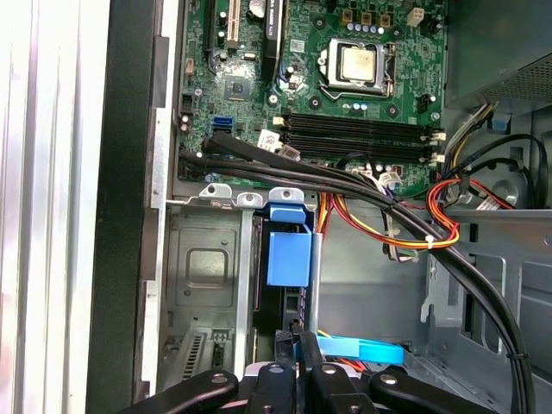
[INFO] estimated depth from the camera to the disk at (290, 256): 16.7 cm.
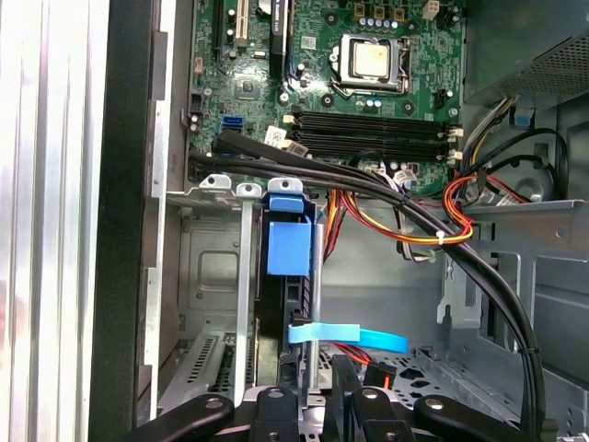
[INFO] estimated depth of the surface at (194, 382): 21.8 cm.
